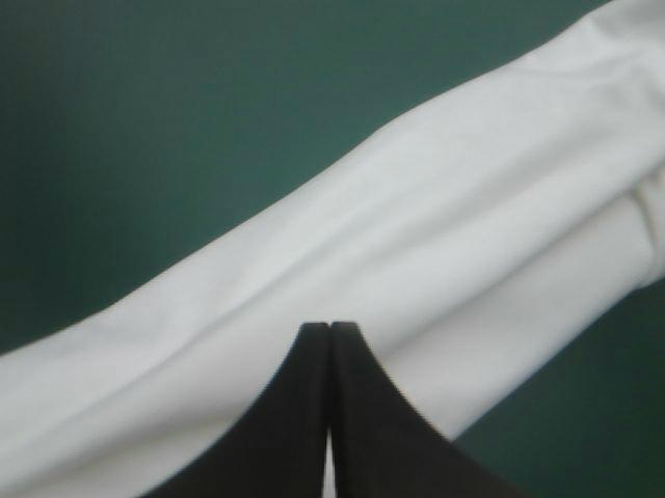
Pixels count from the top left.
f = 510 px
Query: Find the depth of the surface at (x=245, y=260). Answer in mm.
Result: Around 261 mm.
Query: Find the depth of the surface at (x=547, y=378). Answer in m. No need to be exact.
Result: It's roughly 0.26 m from the lens.
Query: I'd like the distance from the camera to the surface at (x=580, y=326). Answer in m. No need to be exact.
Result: Maybe 0.26 m.
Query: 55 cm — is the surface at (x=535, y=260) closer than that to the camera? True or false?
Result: True
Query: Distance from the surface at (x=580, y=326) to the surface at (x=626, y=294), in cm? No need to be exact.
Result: Close to 3 cm.
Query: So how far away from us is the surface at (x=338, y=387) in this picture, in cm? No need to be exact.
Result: It's 9 cm away.
